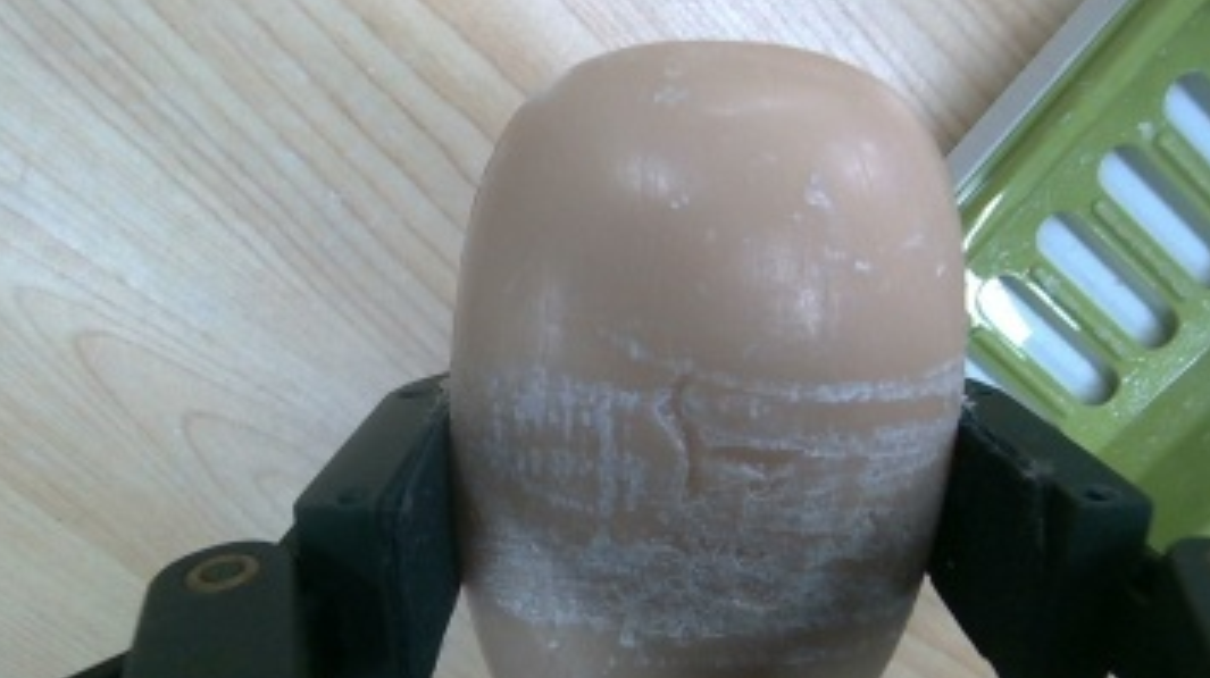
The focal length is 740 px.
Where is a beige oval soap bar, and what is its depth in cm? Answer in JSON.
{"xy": [710, 342], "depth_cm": 6.8}
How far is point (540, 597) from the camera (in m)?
0.080
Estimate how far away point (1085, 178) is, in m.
0.155
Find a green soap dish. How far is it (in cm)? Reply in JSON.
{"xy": [1160, 165], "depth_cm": 15.6}
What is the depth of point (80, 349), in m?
0.174
